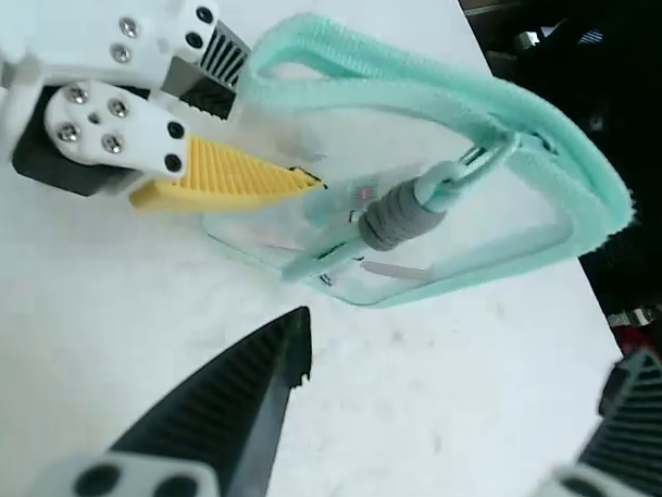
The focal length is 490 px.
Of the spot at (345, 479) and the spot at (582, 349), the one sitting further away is the spot at (582, 349).
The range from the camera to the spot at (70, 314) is 11 inches.
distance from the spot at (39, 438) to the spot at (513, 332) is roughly 14 inches
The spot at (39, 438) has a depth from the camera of 10 inches.
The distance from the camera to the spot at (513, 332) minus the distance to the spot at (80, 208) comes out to 5 inches.
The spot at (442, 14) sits 19 inches from the camera.
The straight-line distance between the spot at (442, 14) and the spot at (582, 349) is 14 inches.
